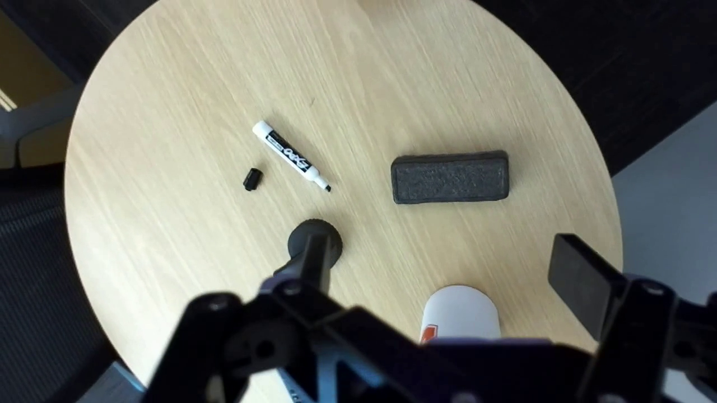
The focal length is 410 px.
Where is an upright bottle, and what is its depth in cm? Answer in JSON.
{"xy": [462, 313], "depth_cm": 45.0}
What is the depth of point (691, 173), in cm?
80.6
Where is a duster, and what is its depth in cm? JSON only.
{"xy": [450, 178], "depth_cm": 44.2}
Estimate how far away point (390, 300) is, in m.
0.534
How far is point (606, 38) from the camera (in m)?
1.011
